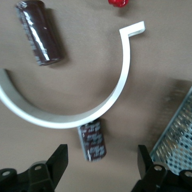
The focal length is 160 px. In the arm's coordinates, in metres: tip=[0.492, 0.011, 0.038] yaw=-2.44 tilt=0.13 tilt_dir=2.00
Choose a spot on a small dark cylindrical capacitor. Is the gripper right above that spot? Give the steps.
Small dark cylindrical capacitor: at (92, 141)
Spot straight below the gripper: (104, 142)
Offset right in the picture ≈ -0.015 m
Offset up in the picture ≈ 0.006 m
Picture right, in the arm's axes = (cos(yaw), sin(yaw)) = (cos(-2.44), sin(-2.44)) = (-0.764, -0.645)
Picture up, in the arm's axes = (-sin(yaw), cos(yaw)) = (0.645, -0.764)
Move = offset right × picture right + offset up × picture up = -0.015 × (-0.764, -0.645) + 0.006 × (0.645, -0.764) = (0.015, 0.005) m
Goal = tip + move = (0.492, 0.011) + (0.015, 0.005) = (0.507, 0.016) m
Distance to move = √(0.015² + 0.005²) = 0.016 m
Lined up (within 0.02 m)? 0.016 < 0.02, so yes
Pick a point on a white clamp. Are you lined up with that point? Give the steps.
White clamp: at (62, 116)
Spot straight below the gripper: (104, 142)
Offset right in the picture ≈ -0.055 m
Offset up in the picture ≈ 0.029 m
Picture right, in the arm's axes = (cos(yaw), sin(yaw)) = (cos(-2.44), sin(-2.44)) = (-0.764, -0.645)
Picture up, in the arm's axes = (-sin(yaw), cos(yaw)) = (0.645, -0.764)
Move = offset right × picture right + offset up × picture up = -0.055 × (-0.764, -0.645) + 0.029 × (0.645, -0.764) = (0.061, 0.013) m
Goal = tip + move = (0.492, 0.011) + (0.061, 0.013) = (0.553, 0.024) m
Distance to move = √(0.061² + 0.013²) = 0.062 m
Lined up (within 0.02 m)? 0.062 ≥ 0.02, so no
